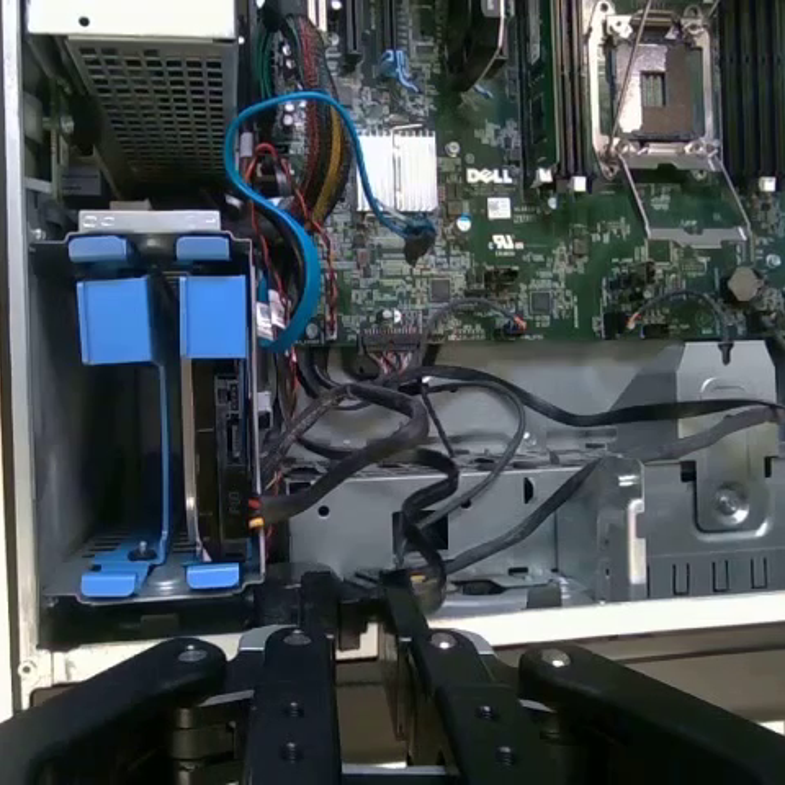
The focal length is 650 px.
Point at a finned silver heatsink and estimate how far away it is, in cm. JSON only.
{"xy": [399, 162], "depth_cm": 35.0}
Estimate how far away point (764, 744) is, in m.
0.078
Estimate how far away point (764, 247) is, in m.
0.381
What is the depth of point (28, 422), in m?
0.193
